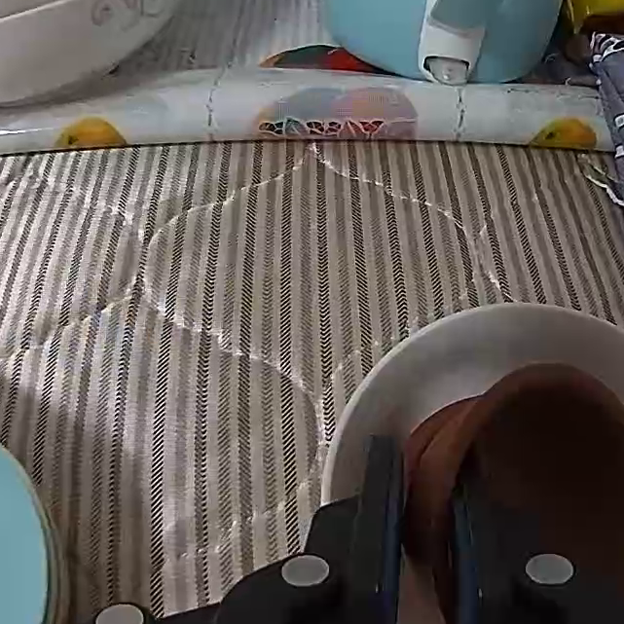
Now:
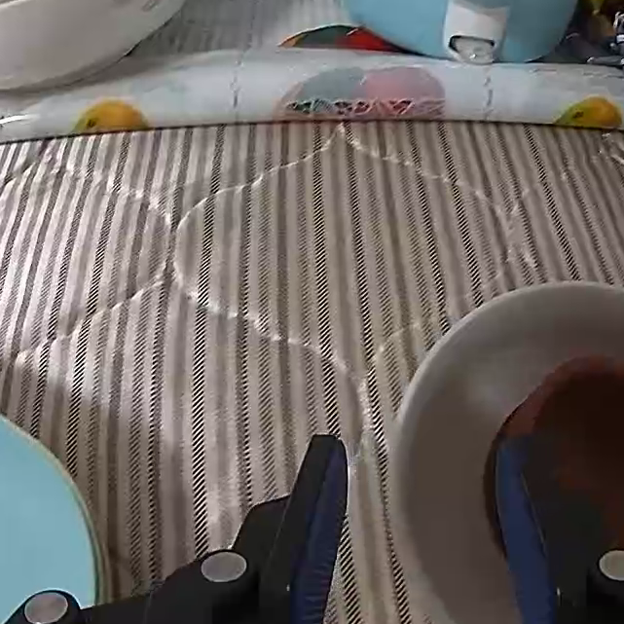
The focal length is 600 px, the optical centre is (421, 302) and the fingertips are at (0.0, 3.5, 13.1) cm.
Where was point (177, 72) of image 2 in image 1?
[157, 90]
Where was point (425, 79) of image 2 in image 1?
[398, 99]
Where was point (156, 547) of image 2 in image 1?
[113, 552]
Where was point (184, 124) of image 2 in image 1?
[161, 141]
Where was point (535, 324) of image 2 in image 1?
[487, 342]
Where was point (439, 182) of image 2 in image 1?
[408, 202]
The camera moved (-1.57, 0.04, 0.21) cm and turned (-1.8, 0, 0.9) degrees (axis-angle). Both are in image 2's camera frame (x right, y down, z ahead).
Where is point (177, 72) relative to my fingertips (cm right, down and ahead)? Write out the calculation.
Match in image 1: (157, 90)
Lens distortion: too large to triangulate
Depth by eye ≈ 26.2 cm
Right of the camera ≈ -12.0 cm
Down from the camera ≈ -11.3 cm
Offset = (right, down, depth) − fingertips = (-12.0, -11.3, 26.2) − (0.0, 3.5, 13.1) = (-12.0, -14.8, 13.1) cm
Would the fingertips close on that exact spot? no
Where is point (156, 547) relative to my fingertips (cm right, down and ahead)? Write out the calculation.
Match in image 1: (113, 552)
Lens distortion: too large to triangulate
Depth by eye ≈ 17.1 cm
Right of the camera ≈ -8.7 cm
Down from the camera ≈ 8.0 cm
Offset = (right, down, depth) − fingertips = (-8.7, 8.0, 17.1) − (0.0, 3.5, 13.1) = (-8.7, 4.5, 4.0) cm
Would the fingertips close on that exact spot? no
